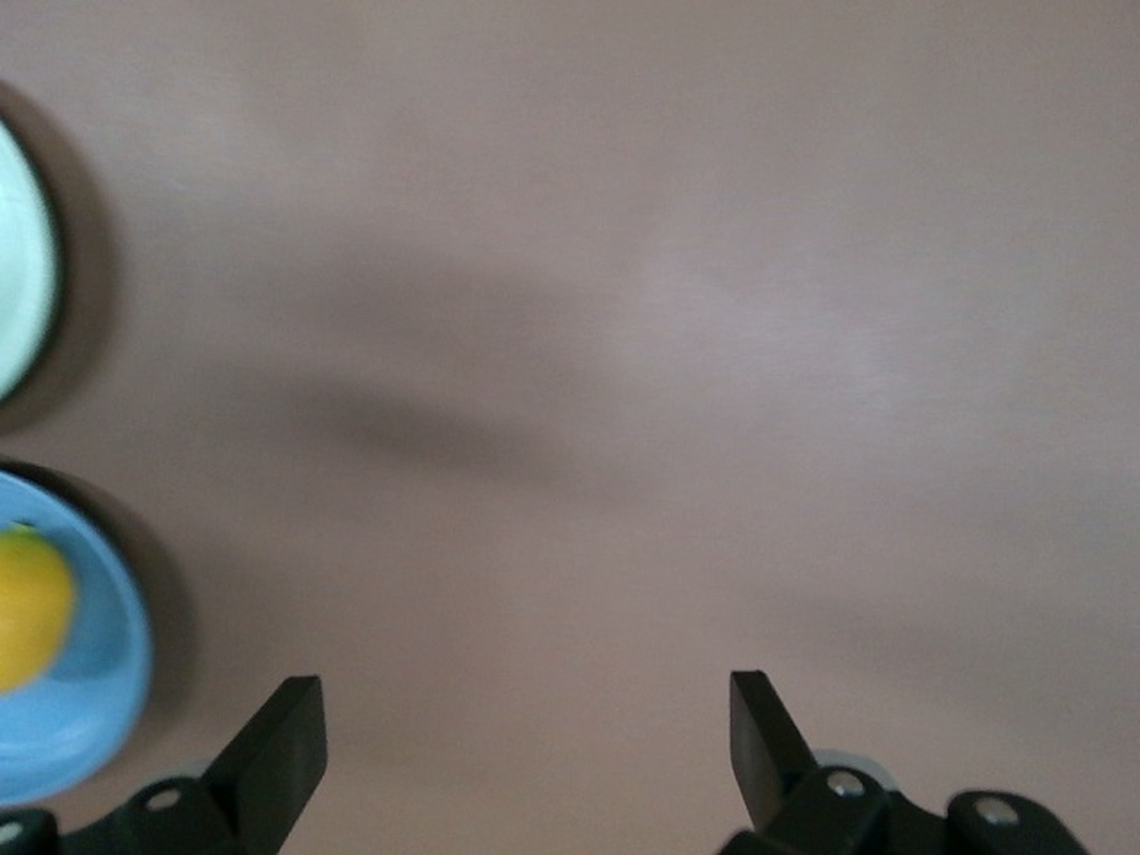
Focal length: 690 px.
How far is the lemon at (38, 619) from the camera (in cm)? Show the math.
Real size ≈ 7.3 cm
Edge pixels: (38, 533), (38, 675)
Size in pixels = 675 − 533 = 142 px
Distance from the camera = focal length × real size ÷ size in pixels = 690 × 7.3 ÷ 142 = 35.5 cm
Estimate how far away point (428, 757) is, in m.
0.410
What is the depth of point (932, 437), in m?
0.373
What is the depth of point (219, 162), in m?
0.353
